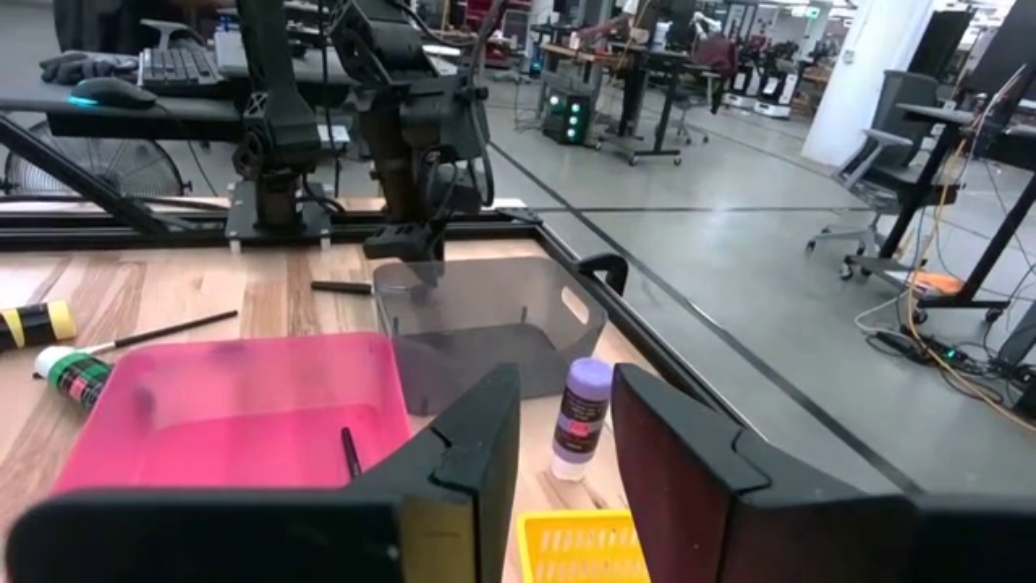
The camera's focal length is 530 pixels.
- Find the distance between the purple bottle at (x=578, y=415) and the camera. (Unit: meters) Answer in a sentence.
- I'd estimate 0.372 m.
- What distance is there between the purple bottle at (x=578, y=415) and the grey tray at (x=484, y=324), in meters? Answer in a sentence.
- That's roughly 0.231 m.
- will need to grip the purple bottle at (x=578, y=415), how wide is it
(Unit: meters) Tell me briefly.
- Close to 0.032 m.
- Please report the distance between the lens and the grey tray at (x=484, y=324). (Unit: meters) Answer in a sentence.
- Its depth is about 0.584 m.
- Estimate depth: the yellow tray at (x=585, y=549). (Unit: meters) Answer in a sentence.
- It's roughly 0.321 m from the lens.
